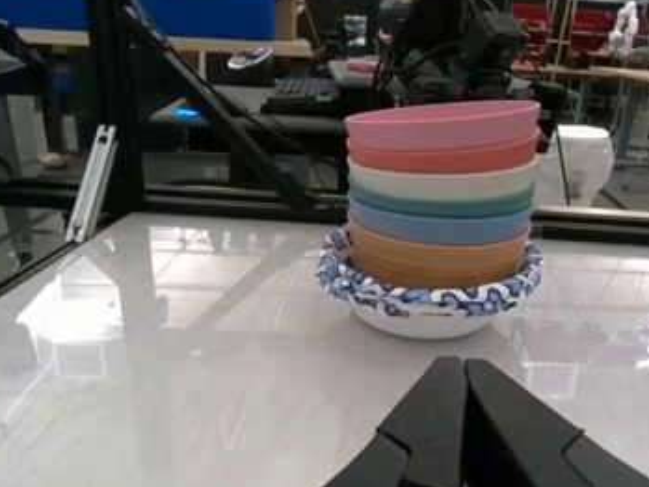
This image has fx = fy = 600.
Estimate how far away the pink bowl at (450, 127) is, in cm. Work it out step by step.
True size ≈ 14.5 cm
Edge pixels: (349, 133), (536, 120)
Size in the image = √((536 - 349)² + (133 - 120)²) = 187 px
Distance = focal length × true size / size in the image = 600 × 14.5 / 187 = 46.5 cm
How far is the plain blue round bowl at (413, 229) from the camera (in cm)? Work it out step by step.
True size ≈ 14.6 cm
Edge pixels: (350, 217), (527, 229)
Size in the image = √((527 - 350)² + (229 - 217)²) = 177 px
Distance = focal length × true size / size in the image = 600 × 14.6 / 177 = 49.5 cm
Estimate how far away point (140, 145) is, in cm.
70.8
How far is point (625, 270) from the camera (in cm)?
74.2
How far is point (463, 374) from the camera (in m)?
0.096
